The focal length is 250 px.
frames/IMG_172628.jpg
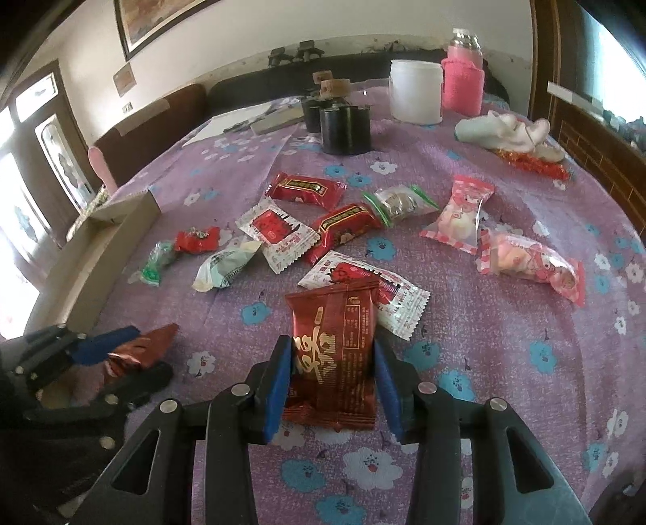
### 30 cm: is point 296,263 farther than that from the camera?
no

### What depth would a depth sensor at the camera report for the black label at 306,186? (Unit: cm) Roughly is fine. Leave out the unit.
21

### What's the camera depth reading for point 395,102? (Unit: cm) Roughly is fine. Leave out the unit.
31

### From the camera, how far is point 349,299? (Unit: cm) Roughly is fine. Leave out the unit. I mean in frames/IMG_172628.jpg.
12

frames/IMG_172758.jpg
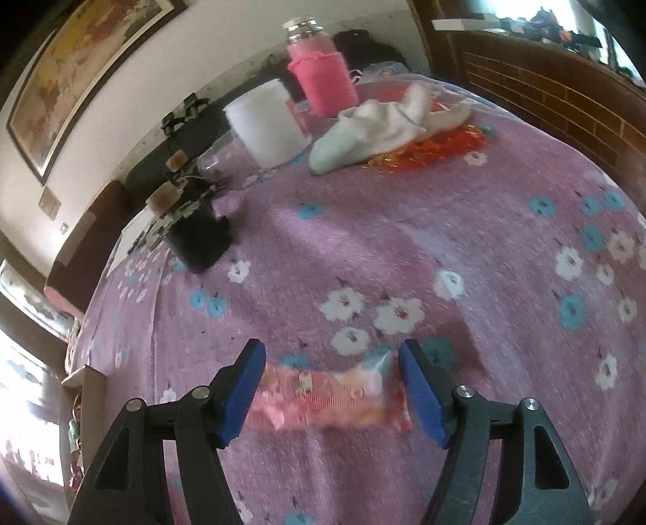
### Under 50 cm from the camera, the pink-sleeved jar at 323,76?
yes

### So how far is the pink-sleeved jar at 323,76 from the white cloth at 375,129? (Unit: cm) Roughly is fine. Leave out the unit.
20

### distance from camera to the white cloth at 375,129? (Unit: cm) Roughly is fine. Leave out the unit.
18

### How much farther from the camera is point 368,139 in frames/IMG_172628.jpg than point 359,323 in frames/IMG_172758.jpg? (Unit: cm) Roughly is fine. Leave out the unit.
11

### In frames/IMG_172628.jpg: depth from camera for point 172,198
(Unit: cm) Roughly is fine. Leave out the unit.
28

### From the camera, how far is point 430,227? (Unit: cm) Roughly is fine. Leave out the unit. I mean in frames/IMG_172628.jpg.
17

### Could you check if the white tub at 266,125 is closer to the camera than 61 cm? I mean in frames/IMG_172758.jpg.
yes

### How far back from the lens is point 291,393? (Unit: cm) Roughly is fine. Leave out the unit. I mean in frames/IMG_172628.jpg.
11

